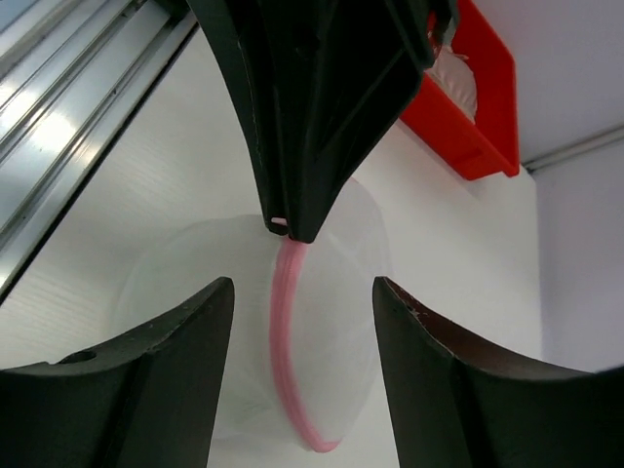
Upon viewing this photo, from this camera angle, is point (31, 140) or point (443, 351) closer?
point (443, 351)

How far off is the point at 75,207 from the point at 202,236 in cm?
9.2

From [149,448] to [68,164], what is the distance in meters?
0.255

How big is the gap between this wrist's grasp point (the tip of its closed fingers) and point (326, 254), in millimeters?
234

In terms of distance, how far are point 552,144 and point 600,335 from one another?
416mm

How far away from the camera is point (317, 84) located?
0.111 m

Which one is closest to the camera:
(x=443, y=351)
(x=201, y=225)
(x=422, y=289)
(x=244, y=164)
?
(x=443, y=351)

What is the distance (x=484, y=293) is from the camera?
0.573m

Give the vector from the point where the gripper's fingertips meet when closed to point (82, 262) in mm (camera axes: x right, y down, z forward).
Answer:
(-151, -3, 107)

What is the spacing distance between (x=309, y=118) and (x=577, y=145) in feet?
2.927

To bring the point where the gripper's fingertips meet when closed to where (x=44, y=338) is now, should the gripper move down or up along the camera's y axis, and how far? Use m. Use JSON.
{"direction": "down", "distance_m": 0.042}

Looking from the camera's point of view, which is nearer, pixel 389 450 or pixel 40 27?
pixel 40 27

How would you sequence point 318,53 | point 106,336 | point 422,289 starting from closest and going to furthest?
1. point 318,53
2. point 106,336
3. point 422,289

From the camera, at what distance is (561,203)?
0.783m

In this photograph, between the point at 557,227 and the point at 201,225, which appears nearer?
the point at 201,225

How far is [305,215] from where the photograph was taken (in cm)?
14.7

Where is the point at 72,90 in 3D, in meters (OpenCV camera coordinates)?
(-0.177, -0.109, 0.279)

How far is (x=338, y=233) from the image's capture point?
40.7 cm

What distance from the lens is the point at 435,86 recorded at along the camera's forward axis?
1.548 feet

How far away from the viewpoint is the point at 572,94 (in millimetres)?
719

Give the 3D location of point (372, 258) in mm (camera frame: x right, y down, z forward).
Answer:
(69, 24, 435)

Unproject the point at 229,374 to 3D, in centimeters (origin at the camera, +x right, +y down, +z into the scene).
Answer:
(-6.4, 10.6, 29.4)

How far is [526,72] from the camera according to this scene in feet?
2.341

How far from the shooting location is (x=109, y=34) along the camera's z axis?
12.07 inches

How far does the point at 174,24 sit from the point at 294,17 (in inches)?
12.20

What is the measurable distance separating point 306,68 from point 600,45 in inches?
30.49

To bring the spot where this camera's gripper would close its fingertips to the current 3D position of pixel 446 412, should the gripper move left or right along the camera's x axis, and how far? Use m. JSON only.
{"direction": "right", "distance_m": 0.029}
